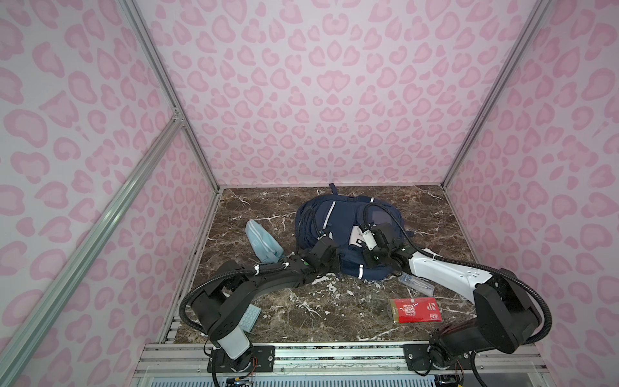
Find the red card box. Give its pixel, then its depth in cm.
(404, 311), 83.5 cm
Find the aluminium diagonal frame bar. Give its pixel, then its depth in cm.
(176, 121), 91.3 cm
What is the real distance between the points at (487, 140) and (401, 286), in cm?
68.0
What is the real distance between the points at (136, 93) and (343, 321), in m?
0.99
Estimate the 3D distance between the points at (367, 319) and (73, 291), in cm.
78.6
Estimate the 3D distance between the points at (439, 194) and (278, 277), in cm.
96.7
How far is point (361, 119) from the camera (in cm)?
99.6
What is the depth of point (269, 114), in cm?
98.0
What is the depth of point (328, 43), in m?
0.80
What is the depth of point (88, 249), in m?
0.56
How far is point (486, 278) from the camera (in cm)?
47.4
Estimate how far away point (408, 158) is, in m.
1.15
